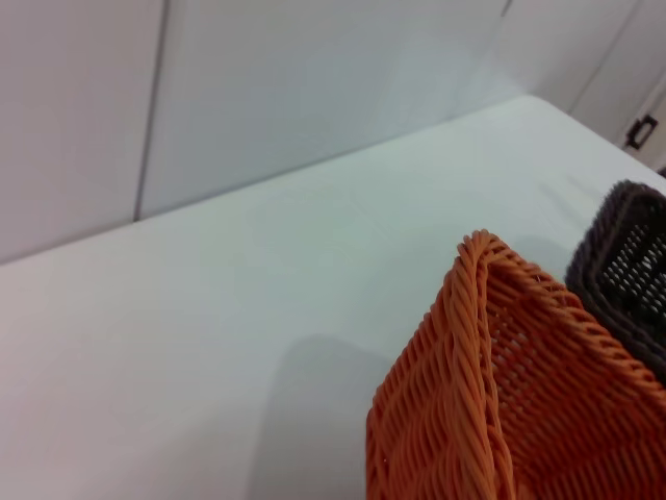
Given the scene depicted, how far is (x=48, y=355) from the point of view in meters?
0.353

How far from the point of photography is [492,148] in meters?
0.724

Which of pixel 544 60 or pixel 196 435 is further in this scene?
pixel 544 60

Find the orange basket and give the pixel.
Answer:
[521,395]

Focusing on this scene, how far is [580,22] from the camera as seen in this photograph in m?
0.731

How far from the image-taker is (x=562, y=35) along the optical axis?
725 mm

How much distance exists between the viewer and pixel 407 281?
50.1 centimetres

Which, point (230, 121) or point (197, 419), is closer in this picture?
point (197, 419)

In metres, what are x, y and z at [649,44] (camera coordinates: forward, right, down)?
(1.026, 0.519, -0.335)

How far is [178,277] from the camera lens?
423 millimetres

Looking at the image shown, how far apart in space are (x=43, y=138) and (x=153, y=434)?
167mm

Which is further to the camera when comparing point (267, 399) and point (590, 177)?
point (590, 177)

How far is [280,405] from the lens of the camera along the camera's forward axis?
0.378 meters

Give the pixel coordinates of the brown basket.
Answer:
(624, 271)

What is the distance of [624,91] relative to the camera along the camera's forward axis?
1.119 metres

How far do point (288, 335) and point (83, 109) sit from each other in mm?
185

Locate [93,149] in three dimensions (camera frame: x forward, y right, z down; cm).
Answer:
(36.4, -13.3, -5.9)

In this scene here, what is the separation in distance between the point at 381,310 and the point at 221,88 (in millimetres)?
194

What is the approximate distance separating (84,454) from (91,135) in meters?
0.170
